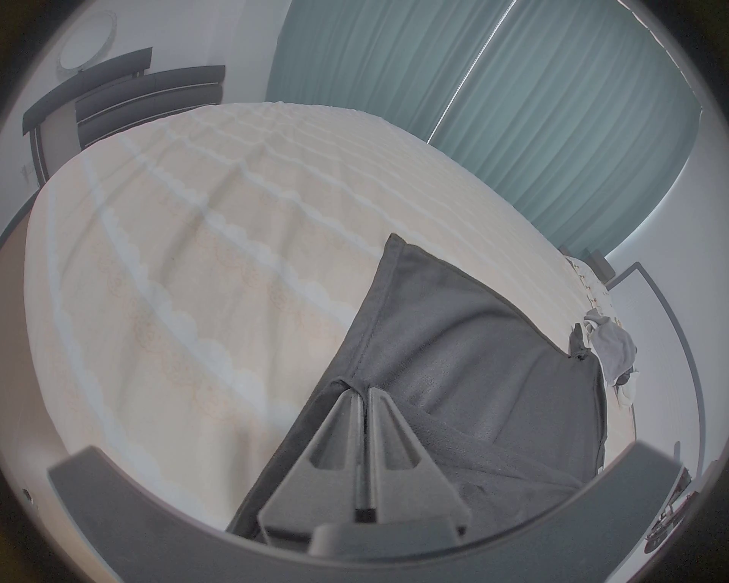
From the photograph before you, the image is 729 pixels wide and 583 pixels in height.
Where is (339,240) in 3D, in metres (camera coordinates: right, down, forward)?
(-0.023, -0.049, 0.183)

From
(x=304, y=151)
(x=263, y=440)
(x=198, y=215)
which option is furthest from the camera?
(x=304, y=151)

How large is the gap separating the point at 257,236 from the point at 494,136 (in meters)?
1.60

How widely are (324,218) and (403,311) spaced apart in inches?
4.76

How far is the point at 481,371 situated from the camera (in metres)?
0.15

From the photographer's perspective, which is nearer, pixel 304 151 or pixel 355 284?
pixel 355 284

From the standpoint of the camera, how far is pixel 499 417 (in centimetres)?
13.4

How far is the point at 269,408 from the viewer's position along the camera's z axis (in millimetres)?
92

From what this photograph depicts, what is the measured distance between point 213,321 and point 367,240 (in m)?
0.15

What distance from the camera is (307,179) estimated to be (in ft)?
0.74

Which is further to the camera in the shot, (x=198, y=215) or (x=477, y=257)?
(x=477, y=257)

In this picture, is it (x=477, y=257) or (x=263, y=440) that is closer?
(x=263, y=440)

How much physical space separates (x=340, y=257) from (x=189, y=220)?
139mm

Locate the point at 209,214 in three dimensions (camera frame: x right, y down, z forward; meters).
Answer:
(-0.137, -0.069, 0.141)

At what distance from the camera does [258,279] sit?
0.13 m

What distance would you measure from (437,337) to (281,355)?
11.9 cm

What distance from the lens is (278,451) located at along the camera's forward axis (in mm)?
81

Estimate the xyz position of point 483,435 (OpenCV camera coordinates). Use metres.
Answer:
(0.095, 0.113, 0.119)

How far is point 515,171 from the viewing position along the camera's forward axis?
1.03 m

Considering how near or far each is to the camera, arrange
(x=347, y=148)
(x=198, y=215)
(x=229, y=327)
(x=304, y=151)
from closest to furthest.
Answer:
(x=229, y=327), (x=198, y=215), (x=304, y=151), (x=347, y=148)

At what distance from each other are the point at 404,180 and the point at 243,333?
369 millimetres

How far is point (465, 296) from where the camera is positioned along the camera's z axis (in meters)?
0.20

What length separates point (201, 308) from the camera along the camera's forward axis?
4.09 inches
